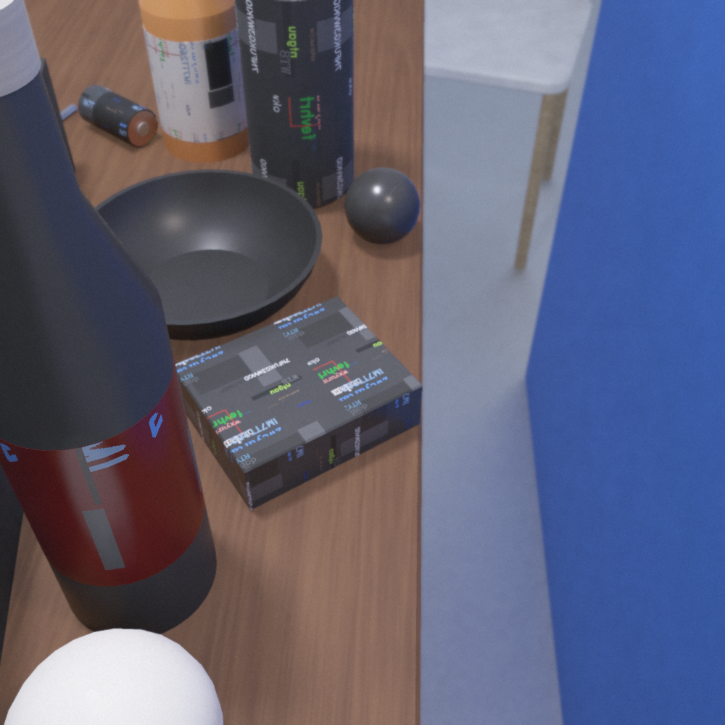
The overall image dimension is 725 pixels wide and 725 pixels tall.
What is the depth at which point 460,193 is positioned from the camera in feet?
7.08

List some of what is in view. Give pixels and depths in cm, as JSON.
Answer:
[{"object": "box", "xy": [297, 399], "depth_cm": 37.5}, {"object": "ball", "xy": [382, 205], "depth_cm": 46.5}]

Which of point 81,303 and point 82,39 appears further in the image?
point 82,39

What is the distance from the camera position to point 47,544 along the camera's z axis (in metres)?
0.29

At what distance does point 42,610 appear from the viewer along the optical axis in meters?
0.34

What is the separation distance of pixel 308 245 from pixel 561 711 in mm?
1029

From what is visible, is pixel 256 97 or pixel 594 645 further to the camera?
pixel 594 645

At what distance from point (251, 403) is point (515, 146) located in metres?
2.08

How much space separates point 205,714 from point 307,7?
329 millimetres

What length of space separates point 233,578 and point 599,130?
3.212ft

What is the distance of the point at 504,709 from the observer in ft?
4.11

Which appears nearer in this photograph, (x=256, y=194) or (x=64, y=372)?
(x=64, y=372)

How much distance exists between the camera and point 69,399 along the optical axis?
0.23m

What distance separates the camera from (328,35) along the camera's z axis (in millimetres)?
442

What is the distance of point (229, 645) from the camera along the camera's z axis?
0.33 meters

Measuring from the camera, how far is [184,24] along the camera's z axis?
1.605 ft

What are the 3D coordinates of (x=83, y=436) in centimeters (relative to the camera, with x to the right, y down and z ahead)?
(-7.8, 2.1, 24.2)

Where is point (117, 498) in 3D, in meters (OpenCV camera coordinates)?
(-0.075, 0.042, 0.265)
